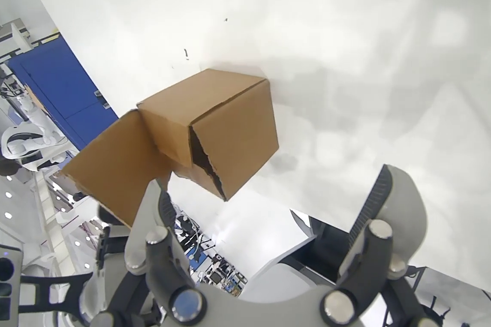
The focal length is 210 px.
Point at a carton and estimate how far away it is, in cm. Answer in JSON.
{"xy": [220, 130], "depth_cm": 14.6}
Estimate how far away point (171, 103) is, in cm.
15.5
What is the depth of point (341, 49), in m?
0.122
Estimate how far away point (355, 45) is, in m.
0.116
